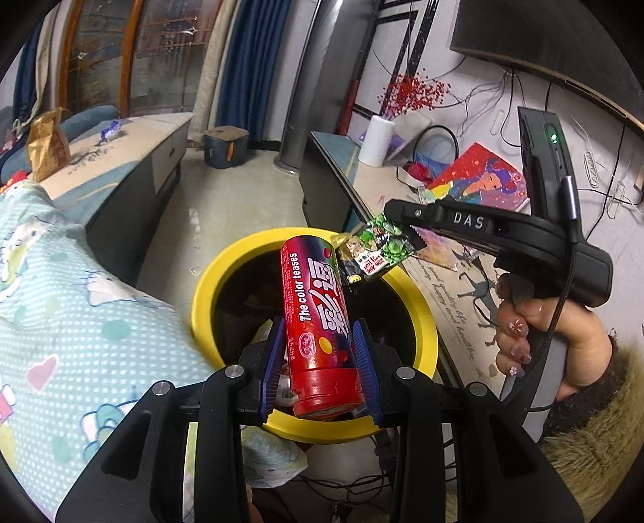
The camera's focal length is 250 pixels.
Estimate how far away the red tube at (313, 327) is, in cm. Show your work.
Real span ~ 2.8 cm
Opposite edges: (287, 330), (349, 325)
Span in the image = sqrt((349 - 287)**2 + (330 - 325)**2) = 62 px
Distance = focal length * real span / span in the image = 250 * 2.8 / 62 = 11.3 cm
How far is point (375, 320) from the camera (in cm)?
35.2
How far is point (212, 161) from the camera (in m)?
1.475
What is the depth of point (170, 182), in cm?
109.4
